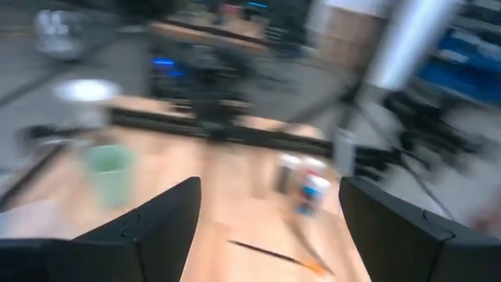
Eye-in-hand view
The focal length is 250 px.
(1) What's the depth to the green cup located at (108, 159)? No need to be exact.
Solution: It's roughly 20 inches from the lens.
